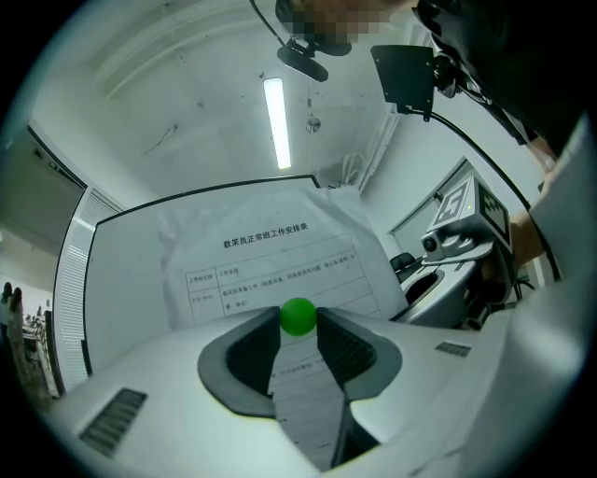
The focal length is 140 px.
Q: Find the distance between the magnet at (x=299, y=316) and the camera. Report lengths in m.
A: 0.101 m
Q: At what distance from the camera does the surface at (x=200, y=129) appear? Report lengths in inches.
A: 58.1 in
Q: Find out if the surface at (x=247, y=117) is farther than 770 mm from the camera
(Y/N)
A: Y
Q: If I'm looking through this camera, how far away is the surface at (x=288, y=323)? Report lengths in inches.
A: 3.9 in
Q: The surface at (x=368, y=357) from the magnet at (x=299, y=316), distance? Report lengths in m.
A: 0.060 m
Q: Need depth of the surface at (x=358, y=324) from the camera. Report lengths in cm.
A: 7.2 cm
